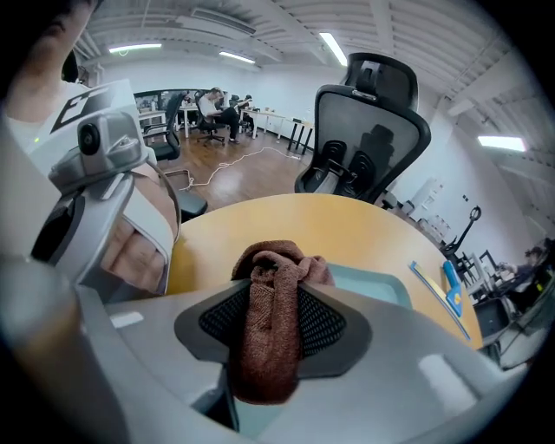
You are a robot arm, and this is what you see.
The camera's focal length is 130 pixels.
[INFO] cloth pixel: (276, 329)
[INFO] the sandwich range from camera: Not in this picture.
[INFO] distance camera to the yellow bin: Not in view.
